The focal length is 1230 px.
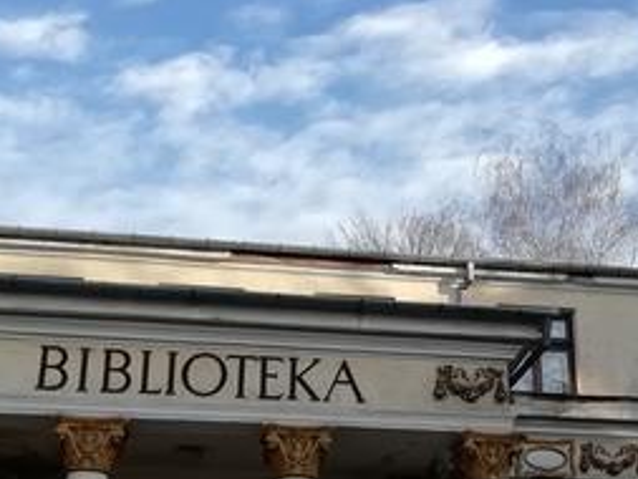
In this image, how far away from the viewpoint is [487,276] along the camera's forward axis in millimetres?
17522

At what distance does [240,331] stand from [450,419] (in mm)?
2521

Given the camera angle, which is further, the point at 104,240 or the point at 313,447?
the point at 104,240

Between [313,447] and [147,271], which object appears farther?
[147,271]

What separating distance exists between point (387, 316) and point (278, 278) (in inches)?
150

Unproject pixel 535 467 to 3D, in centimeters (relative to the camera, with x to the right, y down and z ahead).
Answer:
(291, 306, 1619)

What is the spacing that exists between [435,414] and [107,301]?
3785 mm

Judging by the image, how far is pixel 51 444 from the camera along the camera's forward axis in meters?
14.3

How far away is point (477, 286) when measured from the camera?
57.2 ft

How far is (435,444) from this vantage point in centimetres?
1418

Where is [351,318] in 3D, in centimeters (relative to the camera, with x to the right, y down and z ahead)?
(37, 89, 1365)

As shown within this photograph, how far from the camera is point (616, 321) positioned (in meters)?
17.4

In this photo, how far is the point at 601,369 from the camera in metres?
17.1

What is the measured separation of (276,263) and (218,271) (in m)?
0.82

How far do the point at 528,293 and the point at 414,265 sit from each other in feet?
5.52

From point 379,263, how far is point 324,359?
395 centimetres

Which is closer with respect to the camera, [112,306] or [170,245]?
[112,306]

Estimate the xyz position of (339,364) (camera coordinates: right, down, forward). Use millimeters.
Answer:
(231, 1399, 13706)

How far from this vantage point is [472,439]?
1350 cm

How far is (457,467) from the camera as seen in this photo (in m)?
13.9

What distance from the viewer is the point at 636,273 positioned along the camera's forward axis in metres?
17.6
